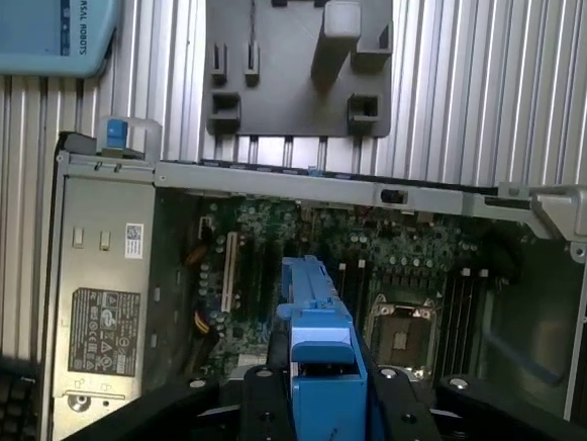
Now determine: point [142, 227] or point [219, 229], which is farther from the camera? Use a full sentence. Of point [142, 227] and point [219, 229], the one farther from the camera is point [219, 229].
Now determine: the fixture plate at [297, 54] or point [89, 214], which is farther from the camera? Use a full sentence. Of the fixture plate at [297, 54] and point [89, 214], the one farther from the camera is the fixture plate at [297, 54].
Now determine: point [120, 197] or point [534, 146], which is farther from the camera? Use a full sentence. Of point [120, 197] and point [534, 146], the one farther from the camera is point [534, 146].
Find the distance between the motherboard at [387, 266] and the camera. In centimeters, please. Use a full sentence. From the look of it, the motherboard at [387, 266] is 44.7 cm from the camera.
